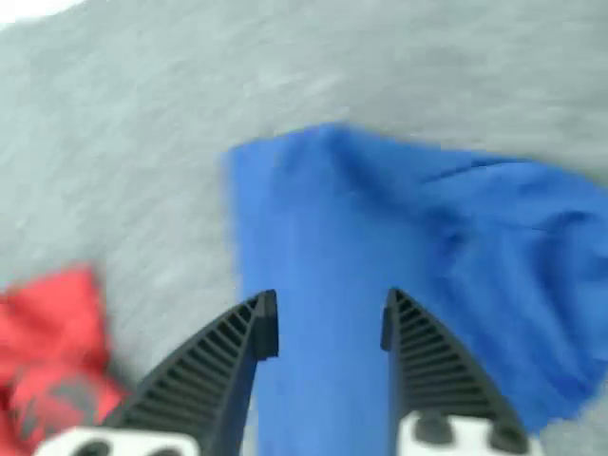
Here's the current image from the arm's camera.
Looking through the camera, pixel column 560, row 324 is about 25.5 centimetres away.
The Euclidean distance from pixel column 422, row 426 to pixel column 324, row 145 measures 24.9 centimetres.
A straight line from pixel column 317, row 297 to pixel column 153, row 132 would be 17.6 centimetres long.
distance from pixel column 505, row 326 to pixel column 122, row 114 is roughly 31.0 centimetres
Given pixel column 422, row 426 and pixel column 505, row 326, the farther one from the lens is pixel column 505, row 326.
